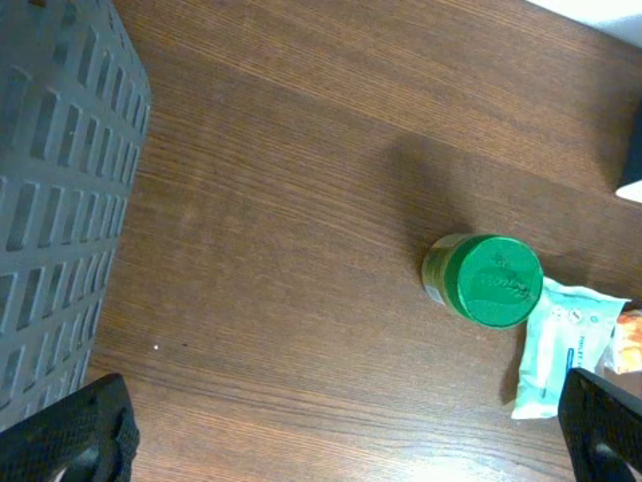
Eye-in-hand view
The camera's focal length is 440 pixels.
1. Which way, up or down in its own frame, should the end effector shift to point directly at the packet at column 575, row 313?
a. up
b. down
b.
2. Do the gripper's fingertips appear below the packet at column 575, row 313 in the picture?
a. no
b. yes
b.
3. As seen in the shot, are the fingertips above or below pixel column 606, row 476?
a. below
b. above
b.
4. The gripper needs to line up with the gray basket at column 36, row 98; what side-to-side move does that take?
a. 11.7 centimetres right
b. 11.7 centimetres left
b.
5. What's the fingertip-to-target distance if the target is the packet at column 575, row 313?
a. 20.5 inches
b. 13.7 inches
b.
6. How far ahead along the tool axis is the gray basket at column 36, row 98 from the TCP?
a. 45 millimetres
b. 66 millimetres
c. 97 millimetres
c.
